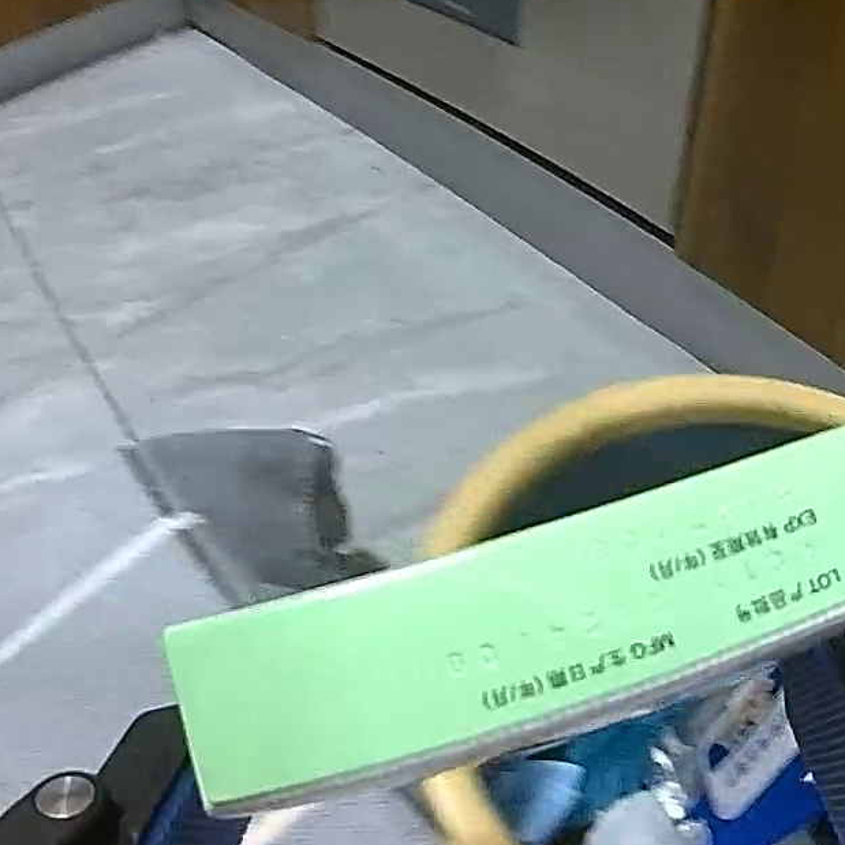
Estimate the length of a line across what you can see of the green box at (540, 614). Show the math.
Real size: about 2.0 cm
Endpoints: (516, 533), (577, 734)
Size in pixels = sqrt((577 - 516)^2 + (734 - 533)^2) = 210 px
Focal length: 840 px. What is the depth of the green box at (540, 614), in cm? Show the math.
Distance = focal length * real size / size in pixels = 840 * 2.0 / 210 = 8.0 cm
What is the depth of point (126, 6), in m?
1.187
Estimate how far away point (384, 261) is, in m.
0.847
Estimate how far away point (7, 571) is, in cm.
31.5
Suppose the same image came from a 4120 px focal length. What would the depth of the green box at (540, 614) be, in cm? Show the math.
Distance = focal length * real size / size in pixels = 4120 * 2.0 / 210 = 39.2 cm
